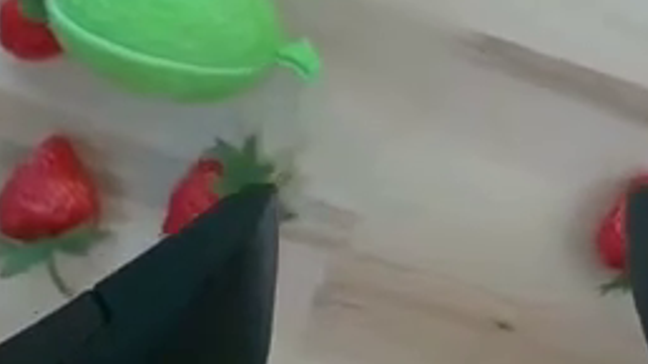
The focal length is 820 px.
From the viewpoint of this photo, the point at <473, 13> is 27.9 cm away.
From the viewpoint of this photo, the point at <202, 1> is 24.2 cm away.
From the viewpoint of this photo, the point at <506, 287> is 30.0 cm away.
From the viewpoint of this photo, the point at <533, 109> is 28.6 cm away.
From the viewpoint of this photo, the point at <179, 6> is 24.1 cm away.
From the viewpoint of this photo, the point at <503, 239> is 29.6 cm away.
